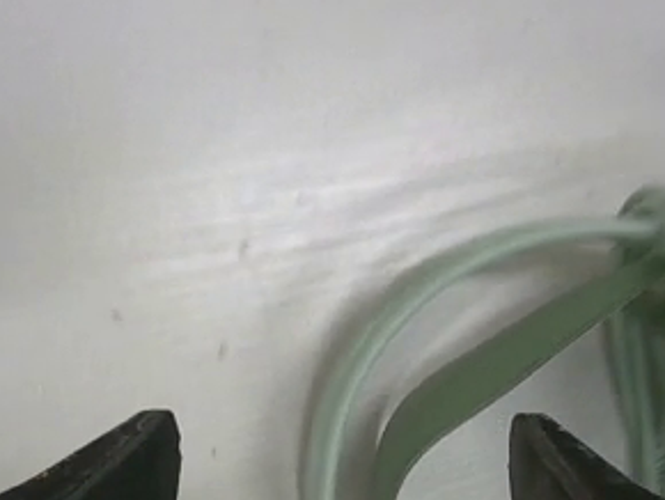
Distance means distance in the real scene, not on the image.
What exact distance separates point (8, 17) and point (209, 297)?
10.8 centimetres

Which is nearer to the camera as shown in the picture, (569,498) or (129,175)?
(569,498)

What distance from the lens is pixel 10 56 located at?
0.29 meters

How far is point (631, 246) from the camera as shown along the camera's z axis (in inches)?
11.85

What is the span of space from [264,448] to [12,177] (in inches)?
4.62

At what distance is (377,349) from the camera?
1.017 feet

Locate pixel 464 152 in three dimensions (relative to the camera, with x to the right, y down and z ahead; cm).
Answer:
(4.8, -3.5, 32.9)

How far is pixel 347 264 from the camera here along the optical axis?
1.024 ft

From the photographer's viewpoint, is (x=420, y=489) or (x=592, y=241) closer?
(x=420, y=489)

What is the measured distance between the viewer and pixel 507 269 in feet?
1.07

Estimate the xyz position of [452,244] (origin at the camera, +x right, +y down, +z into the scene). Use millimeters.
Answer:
(44, -2, 323)

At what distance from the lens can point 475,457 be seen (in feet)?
1.03

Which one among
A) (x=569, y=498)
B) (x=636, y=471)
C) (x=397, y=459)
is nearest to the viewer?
(x=569, y=498)

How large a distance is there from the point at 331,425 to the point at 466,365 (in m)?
0.05

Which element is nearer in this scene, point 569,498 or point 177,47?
point 569,498

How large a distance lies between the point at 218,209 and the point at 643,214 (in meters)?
0.14

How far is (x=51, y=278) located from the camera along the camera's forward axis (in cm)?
28.8

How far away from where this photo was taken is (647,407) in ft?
1.01

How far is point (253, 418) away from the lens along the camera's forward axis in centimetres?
29.7

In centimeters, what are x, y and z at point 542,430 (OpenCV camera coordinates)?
(3.2, 2.7, 13.1)

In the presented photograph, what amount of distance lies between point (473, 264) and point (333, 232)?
52 millimetres

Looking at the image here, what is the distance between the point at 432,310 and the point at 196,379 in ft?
0.28

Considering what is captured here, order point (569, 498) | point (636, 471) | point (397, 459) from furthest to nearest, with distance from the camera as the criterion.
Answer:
1. point (636, 471)
2. point (397, 459)
3. point (569, 498)
